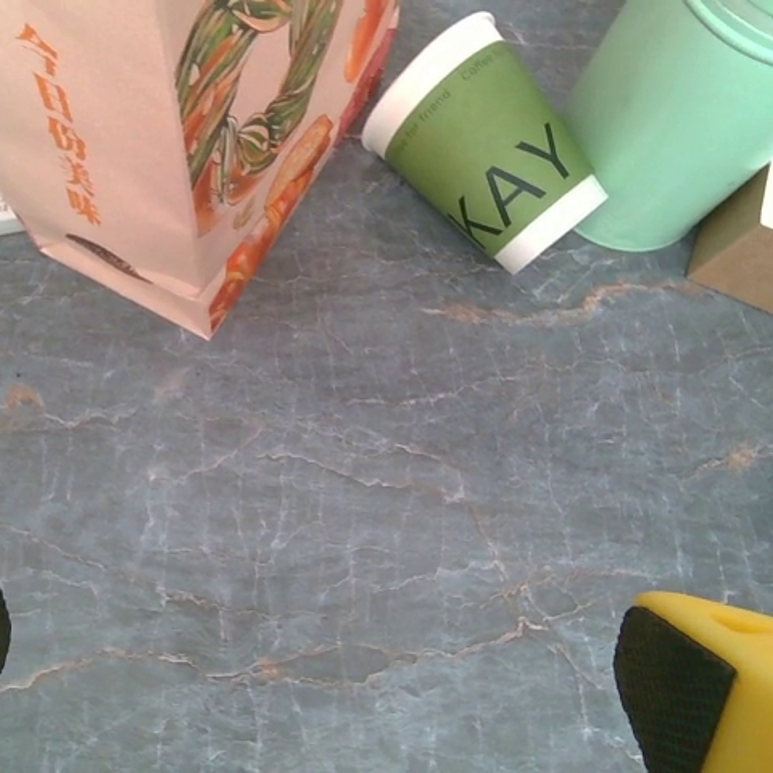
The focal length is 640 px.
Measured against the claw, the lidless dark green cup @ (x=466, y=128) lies right.
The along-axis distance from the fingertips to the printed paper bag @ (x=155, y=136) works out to 13.5 cm.
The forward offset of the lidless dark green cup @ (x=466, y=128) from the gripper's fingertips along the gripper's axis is 26.2 cm.
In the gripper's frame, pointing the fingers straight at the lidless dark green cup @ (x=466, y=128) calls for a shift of 7.5 cm right and 5.2 cm up.
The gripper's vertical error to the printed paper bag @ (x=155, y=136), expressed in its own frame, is 5.7 cm up.
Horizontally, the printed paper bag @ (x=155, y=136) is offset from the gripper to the left.
